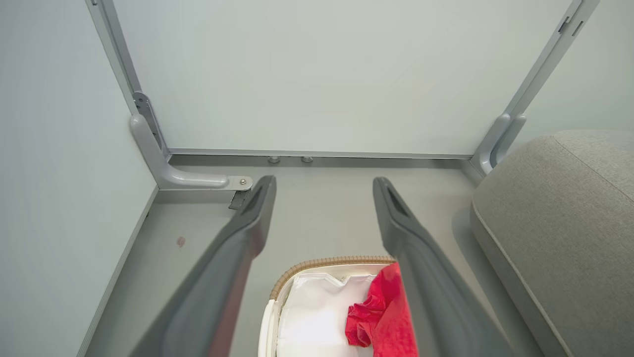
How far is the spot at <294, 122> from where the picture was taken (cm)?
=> 62.1 cm.
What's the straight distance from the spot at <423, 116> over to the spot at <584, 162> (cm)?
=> 34.7 cm.
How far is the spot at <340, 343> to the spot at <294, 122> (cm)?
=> 47.9 cm.
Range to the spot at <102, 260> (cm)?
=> 35.9 cm.
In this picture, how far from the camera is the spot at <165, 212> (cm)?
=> 57.9 cm.
